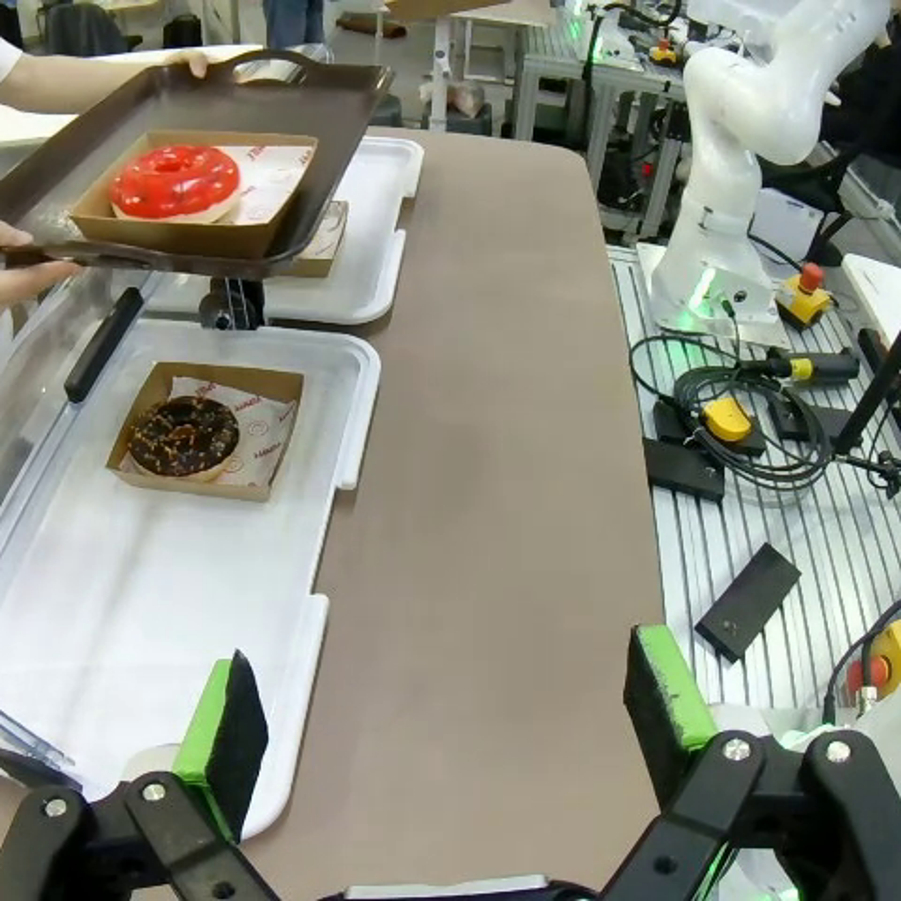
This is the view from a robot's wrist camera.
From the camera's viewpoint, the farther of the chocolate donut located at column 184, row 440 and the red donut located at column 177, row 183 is the chocolate donut.
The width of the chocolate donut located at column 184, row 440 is 90 mm.
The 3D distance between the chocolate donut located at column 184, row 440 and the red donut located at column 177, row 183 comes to 208 mm.
